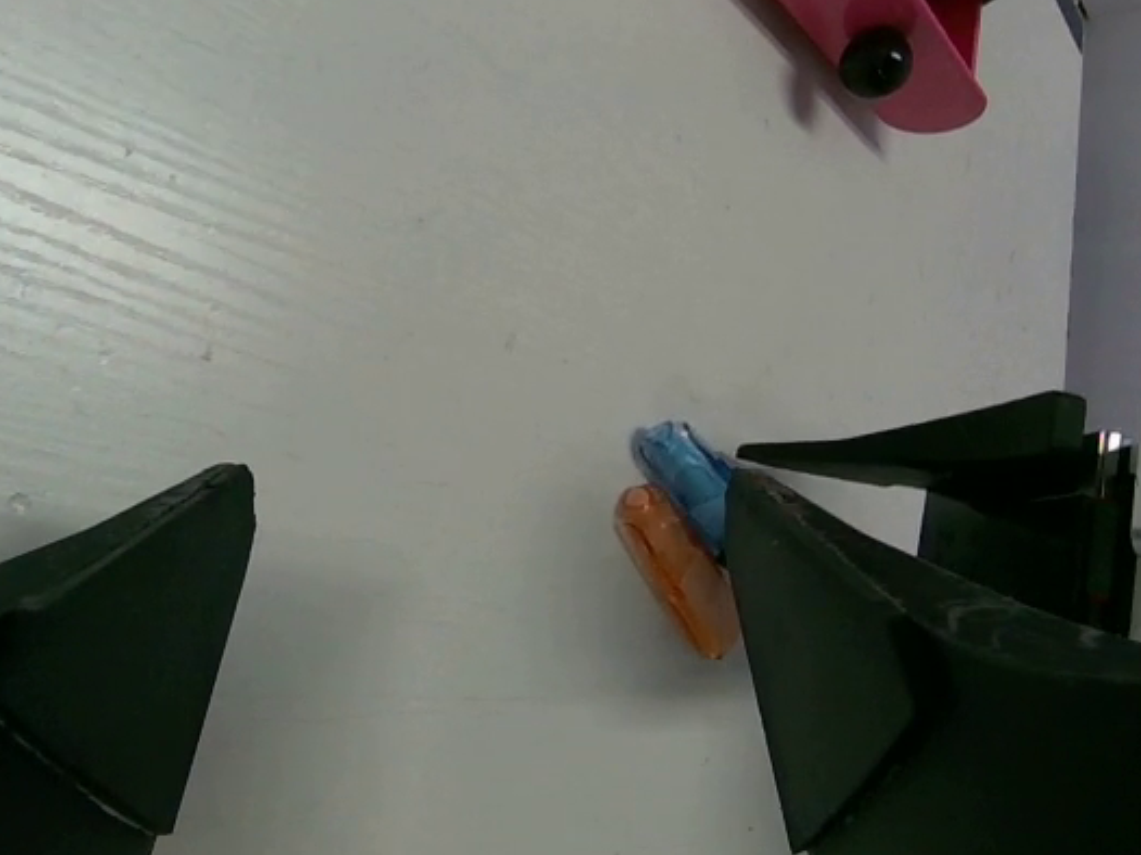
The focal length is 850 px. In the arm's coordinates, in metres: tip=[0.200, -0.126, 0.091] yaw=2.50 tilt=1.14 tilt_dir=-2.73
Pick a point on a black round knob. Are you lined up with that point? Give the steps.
Black round knob: at (875, 61)
Going straight down, the gripper lands at: (247, 465)
Error right in the image ≈ 0.265 m
Error up in the image ≈ 0.164 m
Image right, in the arm's axes = (cos(yaw), sin(yaw)) = (cos(2.50), sin(2.50)) = (-0.801, 0.598)
Image up, in the arm's axes = (-sin(yaw), cos(yaw)) = (-0.598, -0.801)
Move = error right × image right + error up × image up = 0.265 × (-0.801, 0.598) + 0.164 × (-0.598, -0.801) = (-0.310, 0.027) m
Target = tip + move = (0.200, -0.126) + (-0.310, 0.027) = (-0.110, -0.099) m
Length of the move = √((-0.310)² + 0.027²) = 0.311 m
Lined up (within 0.02 m)? 0.311 ≥ 0.02, so no
